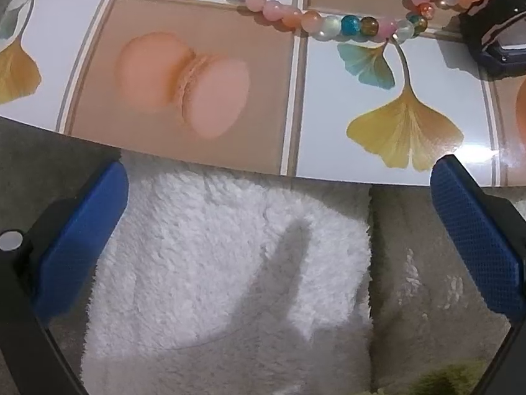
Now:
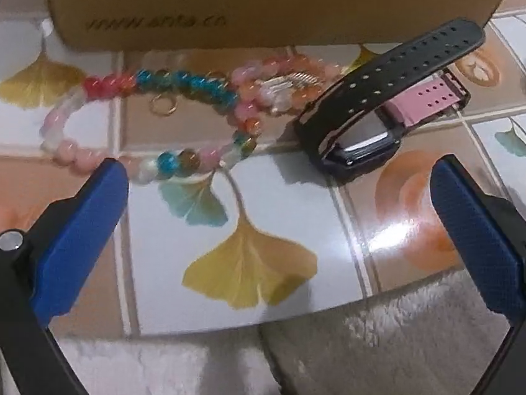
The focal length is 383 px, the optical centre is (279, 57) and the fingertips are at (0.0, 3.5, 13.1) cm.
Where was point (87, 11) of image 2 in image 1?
out of view
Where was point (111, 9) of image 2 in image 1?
out of view
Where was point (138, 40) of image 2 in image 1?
out of view
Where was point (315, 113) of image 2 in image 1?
[484, 6]
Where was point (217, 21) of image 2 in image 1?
out of view
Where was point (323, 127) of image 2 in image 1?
[489, 21]
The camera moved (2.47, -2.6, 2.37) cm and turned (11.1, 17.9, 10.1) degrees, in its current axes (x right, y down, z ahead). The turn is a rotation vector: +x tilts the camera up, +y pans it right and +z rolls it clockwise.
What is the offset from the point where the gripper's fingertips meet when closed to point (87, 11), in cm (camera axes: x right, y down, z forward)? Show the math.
Match in image 1: out of view, so can't triangulate
Depth ~ 16.9 cm
Right of the camera ~ -9.4 cm
Down from the camera ~ -2.3 cm
From the fingertips = (right, down, depth) - fingertips = (-9.4, -2.3, 16.9) - (0.0, 3.5, 13.1) = (-9.4, -5.8, 3.8) cm
Between the fingers? no
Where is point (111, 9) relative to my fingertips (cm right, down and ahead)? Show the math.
Match in image 1: out of view, so can't triangulate
Depth ~ 17.1 cm
Right of the camera ~ -8.1 cm
Down from the camera ~ -2.4 cm
From the fingertips = (right, down, depth) - fingertips = (-8.1, -2.4, 17.1) - (0.0, 3.5, 13.1) = (-8.1, -5.9, 4.0) cm
Between the fingers? no
